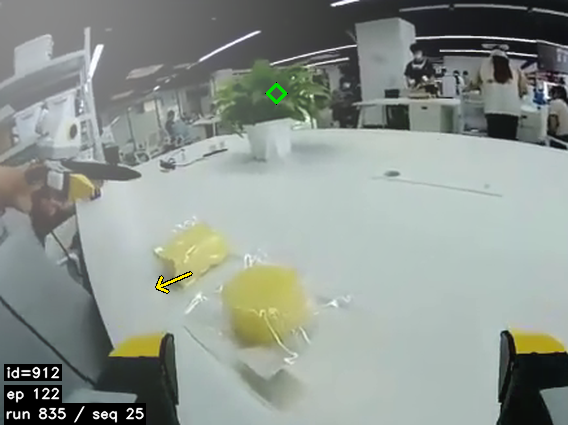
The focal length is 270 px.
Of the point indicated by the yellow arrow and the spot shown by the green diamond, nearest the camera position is the point indicated by the yellow arrow.
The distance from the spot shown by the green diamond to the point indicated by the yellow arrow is 64.2 cm.
